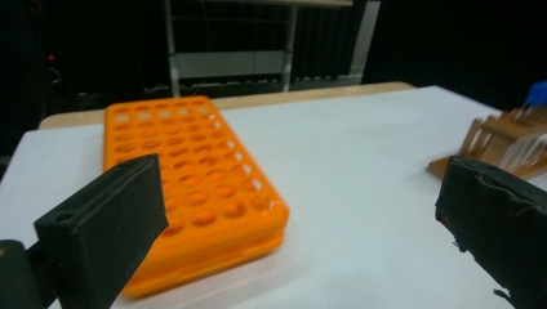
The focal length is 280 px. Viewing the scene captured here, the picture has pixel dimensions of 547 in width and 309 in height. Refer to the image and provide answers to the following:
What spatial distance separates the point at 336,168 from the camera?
349mm

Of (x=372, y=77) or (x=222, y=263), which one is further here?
(x=372, y=77)

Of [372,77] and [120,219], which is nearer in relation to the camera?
[120,219]

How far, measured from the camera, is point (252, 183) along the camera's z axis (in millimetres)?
236

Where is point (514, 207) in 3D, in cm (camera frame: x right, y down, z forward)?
(5.5, 1.2, 6.3)

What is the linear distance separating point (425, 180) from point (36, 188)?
42.6cm

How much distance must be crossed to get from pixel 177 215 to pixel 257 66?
5.954 ft

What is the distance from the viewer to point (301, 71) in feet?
8.269

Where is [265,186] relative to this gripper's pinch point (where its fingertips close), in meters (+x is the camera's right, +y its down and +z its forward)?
(-0.017, 0.018, 0.118)

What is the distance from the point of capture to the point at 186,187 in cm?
22.5

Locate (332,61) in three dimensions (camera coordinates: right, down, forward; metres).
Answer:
(0.545, -0.876, 2.604)

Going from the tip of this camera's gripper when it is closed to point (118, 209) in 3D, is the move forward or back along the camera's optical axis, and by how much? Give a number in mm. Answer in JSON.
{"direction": "back", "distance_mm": 48}

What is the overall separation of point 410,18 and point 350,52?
1.443 m

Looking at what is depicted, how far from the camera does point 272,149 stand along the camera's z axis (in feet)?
1.225

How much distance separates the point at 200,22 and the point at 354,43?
4.843 ft

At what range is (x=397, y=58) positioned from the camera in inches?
53.76

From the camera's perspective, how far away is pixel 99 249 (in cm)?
6.0

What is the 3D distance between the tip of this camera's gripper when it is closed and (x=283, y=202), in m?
0.107

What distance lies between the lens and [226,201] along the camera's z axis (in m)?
0.213

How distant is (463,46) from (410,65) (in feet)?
0.843

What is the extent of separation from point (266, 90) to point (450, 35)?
1370 millimetres

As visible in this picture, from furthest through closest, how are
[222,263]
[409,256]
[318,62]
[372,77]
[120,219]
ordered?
1. [318,62]
2. [372,77]
3. [409,256]
4. [222,263]
5. [120,219]

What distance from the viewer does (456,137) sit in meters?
0.456

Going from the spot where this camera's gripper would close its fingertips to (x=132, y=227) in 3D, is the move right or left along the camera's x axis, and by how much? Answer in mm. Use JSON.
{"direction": "left", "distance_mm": 46}

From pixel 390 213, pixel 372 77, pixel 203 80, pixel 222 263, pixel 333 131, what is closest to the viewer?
pixel 222 263

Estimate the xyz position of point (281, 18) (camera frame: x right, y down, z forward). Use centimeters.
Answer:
(6.2, -102.7, 209.6)

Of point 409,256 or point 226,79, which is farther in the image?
point 226,79
